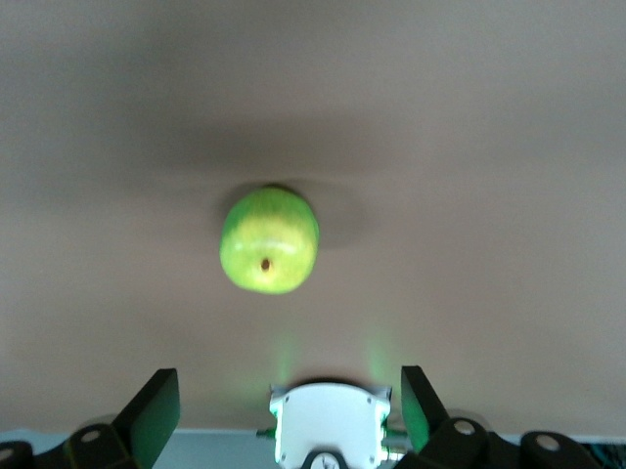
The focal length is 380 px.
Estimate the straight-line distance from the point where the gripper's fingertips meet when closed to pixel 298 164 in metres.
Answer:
0.175

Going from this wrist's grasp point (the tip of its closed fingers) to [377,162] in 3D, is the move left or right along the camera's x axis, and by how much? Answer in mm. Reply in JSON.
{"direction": "right", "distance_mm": 58}

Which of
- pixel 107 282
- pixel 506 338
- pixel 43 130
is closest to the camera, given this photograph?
pixel 43 130

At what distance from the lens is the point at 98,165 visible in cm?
30.2

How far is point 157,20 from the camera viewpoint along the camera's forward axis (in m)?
0.227

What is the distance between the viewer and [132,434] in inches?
4.45

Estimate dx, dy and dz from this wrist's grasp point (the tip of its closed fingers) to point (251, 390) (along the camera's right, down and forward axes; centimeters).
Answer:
(-8.7, 17.8, 41.6)

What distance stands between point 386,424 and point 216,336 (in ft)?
1.165

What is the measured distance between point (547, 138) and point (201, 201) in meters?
0.273

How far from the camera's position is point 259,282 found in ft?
0.948

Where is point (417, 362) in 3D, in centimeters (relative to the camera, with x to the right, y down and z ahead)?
(13.5, 16.7, 50.0)

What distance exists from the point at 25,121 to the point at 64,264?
166mm

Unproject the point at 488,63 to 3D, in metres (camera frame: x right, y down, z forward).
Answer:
(0.109, -0.108, 0.236)

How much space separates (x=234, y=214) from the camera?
28.7 centimetres

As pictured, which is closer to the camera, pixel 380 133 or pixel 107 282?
pixel 380 133

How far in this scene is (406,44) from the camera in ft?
0.756

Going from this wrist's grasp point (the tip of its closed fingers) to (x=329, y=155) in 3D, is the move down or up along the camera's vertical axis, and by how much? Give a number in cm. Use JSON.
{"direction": "up", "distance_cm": 12.1}

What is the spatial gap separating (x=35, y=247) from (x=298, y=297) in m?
0.269

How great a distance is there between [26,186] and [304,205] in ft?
0.783

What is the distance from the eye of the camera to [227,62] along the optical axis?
0.242 meters

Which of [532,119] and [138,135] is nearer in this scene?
[532,119]

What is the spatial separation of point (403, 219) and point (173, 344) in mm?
345

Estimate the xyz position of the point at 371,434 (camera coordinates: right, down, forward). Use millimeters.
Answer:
(80, 282, 535)

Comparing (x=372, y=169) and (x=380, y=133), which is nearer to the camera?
(x=380, y=133)

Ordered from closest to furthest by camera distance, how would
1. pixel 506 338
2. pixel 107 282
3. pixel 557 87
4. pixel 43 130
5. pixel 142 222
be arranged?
pixel 557 87
pixel 43 130
pixel 142 222
pixel 107 282
pixel 506 338

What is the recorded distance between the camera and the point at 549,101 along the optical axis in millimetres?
251

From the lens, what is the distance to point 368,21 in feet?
0.731
